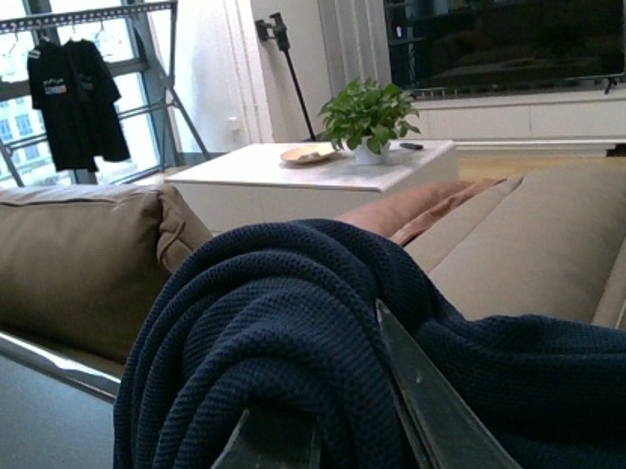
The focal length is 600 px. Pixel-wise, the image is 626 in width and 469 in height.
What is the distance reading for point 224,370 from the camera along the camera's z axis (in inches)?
2.95

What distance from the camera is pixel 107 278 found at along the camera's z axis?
0.659 metres

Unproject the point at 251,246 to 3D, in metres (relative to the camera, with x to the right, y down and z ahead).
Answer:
(-0.011, 0.002, 0.102)

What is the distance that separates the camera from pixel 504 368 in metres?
0.106

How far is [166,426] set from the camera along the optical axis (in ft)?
0.258

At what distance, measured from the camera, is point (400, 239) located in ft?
3.482

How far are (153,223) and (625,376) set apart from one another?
1.895ft

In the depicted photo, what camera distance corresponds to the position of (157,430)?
0.302 ft

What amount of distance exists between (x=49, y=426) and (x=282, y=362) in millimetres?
321

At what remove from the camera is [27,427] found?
343mm

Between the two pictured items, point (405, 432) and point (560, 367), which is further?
point (560, 367)

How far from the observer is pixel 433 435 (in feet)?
0.228

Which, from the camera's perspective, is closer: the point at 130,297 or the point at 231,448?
the point at 231,448

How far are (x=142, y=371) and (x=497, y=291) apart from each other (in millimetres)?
644

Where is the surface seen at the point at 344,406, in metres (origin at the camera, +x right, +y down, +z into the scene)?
(0.004, 0.020, 0.072)

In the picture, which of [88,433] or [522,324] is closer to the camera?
[522,324]

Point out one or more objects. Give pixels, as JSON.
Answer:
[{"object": "drying rack", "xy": [80, 17]}, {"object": "white coffee table", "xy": [305, 177]}, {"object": "plant", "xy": [365, 115]}, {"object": "TV", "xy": [501, 5]}]

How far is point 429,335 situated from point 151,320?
0.049 metres
